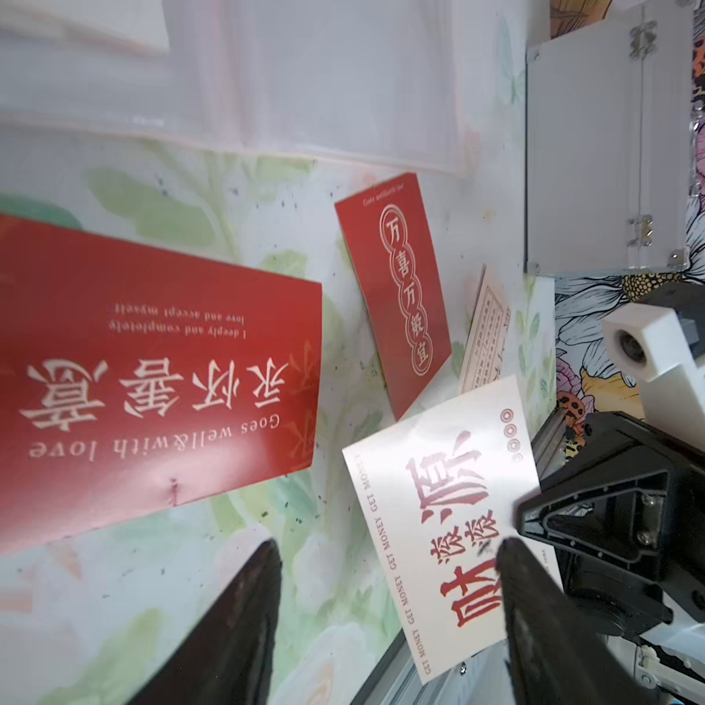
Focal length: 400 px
Operator: What move in the gripper's own frame would carry the fingertips to the photo album at (332, 92)?
A) left: 1.3 in, up: 4.1 in and forward: 7.3 in
B) right: 1.3 in, up: 4.1 in and forward: 7.3 in
C) right: 1.3 in, down: 4.1 in and forward: 7.3 in
D) left: 1.3 in, down: 4.1 in and forward: 7.3 in
Robot: A
